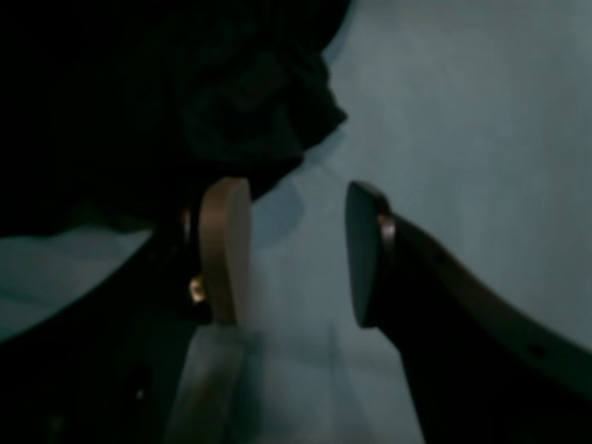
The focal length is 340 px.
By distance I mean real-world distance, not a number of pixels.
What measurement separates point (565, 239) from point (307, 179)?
131mm

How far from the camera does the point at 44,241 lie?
213 mm

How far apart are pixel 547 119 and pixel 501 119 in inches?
0.86

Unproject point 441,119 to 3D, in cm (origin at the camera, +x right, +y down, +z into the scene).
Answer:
(7.9, -5.6, 18.3)

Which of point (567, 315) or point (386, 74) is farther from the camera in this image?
point (386, 74)

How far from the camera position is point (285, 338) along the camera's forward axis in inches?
7.09

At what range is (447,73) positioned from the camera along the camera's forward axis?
0.615 ft

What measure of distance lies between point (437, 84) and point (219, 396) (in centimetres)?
20.8

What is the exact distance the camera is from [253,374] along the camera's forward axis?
0.18 meters

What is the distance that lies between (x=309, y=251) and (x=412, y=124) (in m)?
0.09

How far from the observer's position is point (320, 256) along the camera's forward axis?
0.603 feet

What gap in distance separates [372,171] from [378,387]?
111 mm

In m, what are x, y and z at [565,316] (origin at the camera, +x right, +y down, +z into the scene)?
(0.124, 0.043, 0.155)

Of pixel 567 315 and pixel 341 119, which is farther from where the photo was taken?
pixel 341 119

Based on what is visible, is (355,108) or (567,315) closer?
(567,315)

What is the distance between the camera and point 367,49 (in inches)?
7.92

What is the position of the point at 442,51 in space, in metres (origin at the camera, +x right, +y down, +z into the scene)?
(0.083, -0.096, 0.191)

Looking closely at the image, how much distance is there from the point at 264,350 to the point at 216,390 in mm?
34

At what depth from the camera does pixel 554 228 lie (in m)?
0.16

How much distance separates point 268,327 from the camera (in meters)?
0.18

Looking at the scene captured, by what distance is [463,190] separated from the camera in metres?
0.17
